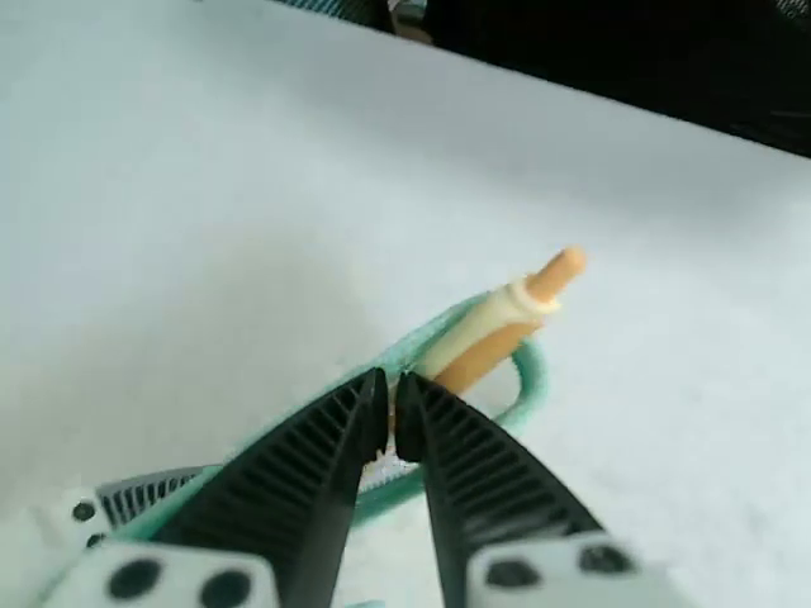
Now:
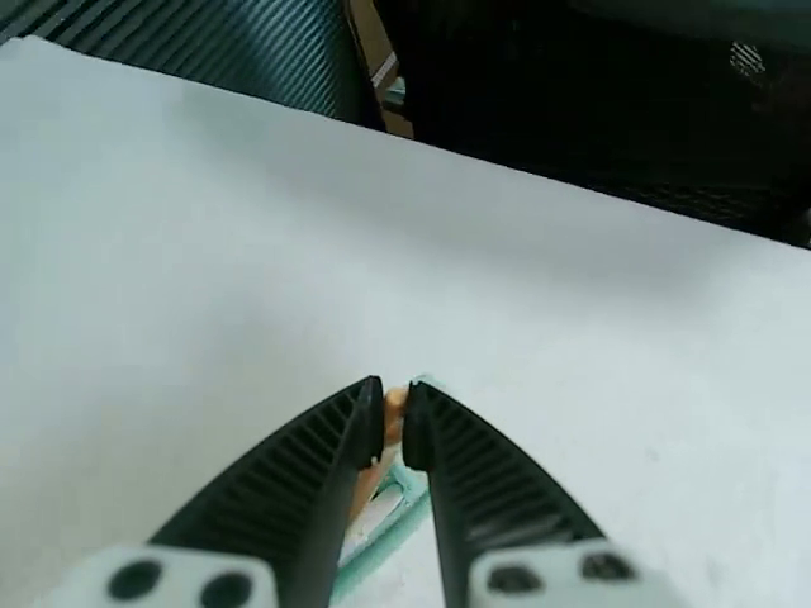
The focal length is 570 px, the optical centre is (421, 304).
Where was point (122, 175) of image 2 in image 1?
[125, 69]
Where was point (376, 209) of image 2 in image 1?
[405, 122]
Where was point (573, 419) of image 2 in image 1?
[610, 366]
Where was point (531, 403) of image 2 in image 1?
[565, 346]
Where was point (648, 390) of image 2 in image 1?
[696, 340]
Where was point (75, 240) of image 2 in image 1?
[71, 137]
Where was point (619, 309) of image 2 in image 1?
[670, 249]
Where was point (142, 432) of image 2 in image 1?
[138, 349]
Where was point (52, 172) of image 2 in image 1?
[49, 63]
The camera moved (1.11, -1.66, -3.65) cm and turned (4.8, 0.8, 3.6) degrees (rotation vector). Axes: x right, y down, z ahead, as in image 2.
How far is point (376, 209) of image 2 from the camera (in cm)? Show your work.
Same point in image 1: (405, 122)
Lens distortion: small
Corrected for the turn = (405, 122) rotated by (-4.8, -0.8, -3.6) degrees = (388, 175)
Parallax in y = 175 - 209 = -34 px
Pixels from centre = 175 - 304 = -129 px
Depth = (focal length * move down - pixels from centre * move ahead) / parallax = (570 * (-1.66) - (-129) * (-3.65)) / (-34) = (-946.2 - 470.85) / (-34) = -1417.05 / (-34) = 41.7 cm
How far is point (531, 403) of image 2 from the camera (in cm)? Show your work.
Same point in image 1: (565, 346)
Lens distortion: small
Corrected for the turn = (565, 346) rotated by (-4.8, -0.8, -3.6) degrees = (562, 385)
Parallax in x = 562 - 531 = 31 px
Pixels from centre = 562 - 421 = 141 px
Depth = (focal length * move right - pixels from centre * move ahead) / parallax = (570 * 1.11 - 141 * (-3.65)) / 31 = (632.7 - (-514.65)) / 31 = 1147.35 / 31 = 37.0 cm
